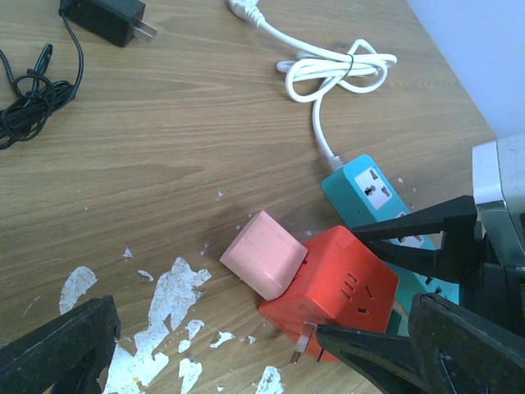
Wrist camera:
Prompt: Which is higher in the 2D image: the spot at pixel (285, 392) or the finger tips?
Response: The finger tips.

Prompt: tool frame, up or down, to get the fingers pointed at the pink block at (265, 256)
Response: Down.

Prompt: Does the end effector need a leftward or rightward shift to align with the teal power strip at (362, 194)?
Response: Right.

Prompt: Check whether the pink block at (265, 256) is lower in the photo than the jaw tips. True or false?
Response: False.

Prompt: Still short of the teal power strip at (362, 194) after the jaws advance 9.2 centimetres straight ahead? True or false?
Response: True.

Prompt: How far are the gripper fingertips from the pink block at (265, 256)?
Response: 4.1 inches.

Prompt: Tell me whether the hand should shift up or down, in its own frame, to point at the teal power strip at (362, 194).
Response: Down.

